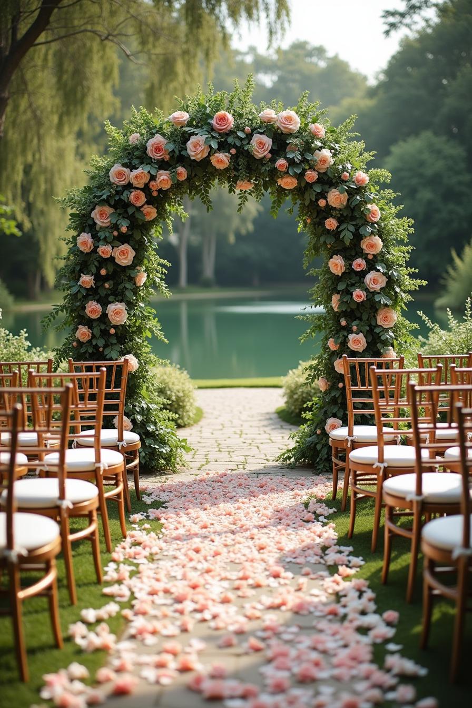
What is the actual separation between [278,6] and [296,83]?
162ft

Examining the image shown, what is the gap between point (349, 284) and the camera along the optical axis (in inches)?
245

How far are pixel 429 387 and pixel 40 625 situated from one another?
6.86 feet

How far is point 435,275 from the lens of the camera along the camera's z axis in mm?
36000

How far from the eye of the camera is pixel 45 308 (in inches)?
1194

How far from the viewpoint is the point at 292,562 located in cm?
385

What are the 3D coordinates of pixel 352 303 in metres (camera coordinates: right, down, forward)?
(1.08, -0.47, 6.14)

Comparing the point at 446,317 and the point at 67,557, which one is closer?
the point at 67,557

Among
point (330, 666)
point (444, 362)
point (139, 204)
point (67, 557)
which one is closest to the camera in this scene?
point (330, 666)

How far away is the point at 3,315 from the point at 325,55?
45937mm

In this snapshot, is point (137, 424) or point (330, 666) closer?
point (330, 666)

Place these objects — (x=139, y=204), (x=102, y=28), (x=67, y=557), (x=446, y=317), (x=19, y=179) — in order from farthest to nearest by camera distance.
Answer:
(x=446, y=317)
(x=19, y=179)
(x=102, y=28)
(x=139, y=204)
(x=67, y=557)

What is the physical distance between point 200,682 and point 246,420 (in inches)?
259

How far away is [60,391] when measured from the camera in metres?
2.95

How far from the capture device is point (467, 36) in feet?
107

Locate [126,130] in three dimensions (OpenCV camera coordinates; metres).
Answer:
(-1.03, -2.10, 6.22)

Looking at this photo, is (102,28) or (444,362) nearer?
(444,362)

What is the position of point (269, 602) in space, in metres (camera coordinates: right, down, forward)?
(0.16, 1.22, 3.23)

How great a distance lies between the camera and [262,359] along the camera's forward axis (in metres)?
17.6

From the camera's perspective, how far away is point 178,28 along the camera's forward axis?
34.3ft

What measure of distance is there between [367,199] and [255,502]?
2908 millimetres

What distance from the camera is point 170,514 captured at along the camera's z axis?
4.79 meters

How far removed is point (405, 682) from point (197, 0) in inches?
385
